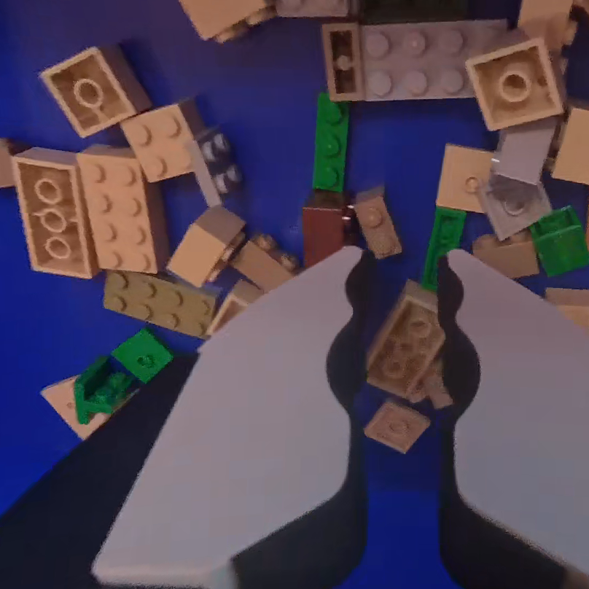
estimated depth of the surface at (582, 338): 9.1 cm
the surface at (44, 244)–the surface at (412, 404) distance: 11.5 cm
depth to the surface at (160, 172): 15.5 cm
camera range to the surface at (44, 244): 17.7 cm
more remote of the surface at (261, 442) and the surface at (251, 7): The surface at (251, 7)
true distance the surface at (251, 7) to the surface at (261, 442): 9.2 cm
camera range to the surface at (388, 568): 17.9 cm
the surface at (388, 568) ↔ the surface at (160, 172) distance: 13.3 cm
